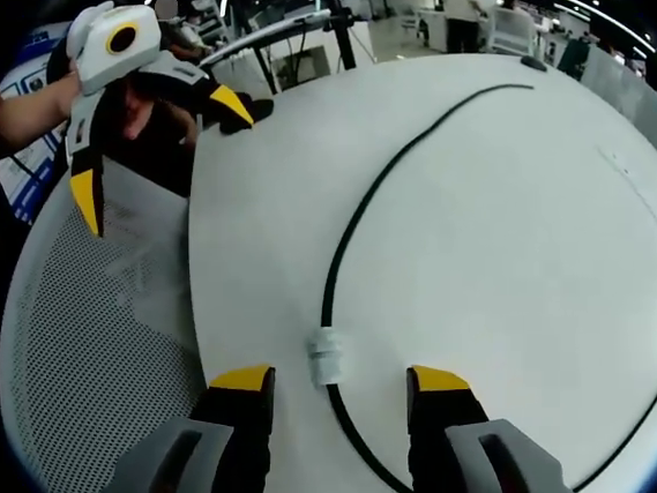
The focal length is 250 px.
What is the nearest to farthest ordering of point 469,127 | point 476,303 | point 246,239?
1. point 476,303
2. point 246,239
3. point 469,127

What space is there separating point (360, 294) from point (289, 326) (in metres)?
0.052

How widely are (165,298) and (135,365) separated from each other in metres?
0.075

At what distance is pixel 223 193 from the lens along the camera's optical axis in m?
0.259

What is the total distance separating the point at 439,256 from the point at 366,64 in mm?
1955

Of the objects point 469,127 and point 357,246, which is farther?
point 469,127

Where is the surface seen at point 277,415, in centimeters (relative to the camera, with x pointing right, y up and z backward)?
(-3.2, -10.4, -12.3)

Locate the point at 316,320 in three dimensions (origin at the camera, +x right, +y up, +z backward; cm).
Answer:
(-0.8, -4.8, -15.4)

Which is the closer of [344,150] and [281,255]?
[281,255]

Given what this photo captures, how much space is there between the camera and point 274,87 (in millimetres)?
1221

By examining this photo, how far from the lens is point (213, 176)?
288 mm

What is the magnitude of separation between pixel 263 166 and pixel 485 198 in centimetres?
23.4

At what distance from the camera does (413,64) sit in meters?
0.401

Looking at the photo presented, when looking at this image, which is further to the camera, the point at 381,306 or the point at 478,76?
the point at 478,76

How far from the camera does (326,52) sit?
1.388 meters

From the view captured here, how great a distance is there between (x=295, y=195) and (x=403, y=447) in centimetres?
21.7

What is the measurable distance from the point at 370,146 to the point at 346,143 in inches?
1.07

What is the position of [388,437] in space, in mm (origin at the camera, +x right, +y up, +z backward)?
(33, -107, -103)

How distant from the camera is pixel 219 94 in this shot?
16.4 centimetres

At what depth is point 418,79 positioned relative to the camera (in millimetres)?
341

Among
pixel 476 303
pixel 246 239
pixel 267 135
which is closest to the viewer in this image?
pixel 476 303

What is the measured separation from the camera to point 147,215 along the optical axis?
0.714ft

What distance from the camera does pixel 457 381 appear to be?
0.252 ft
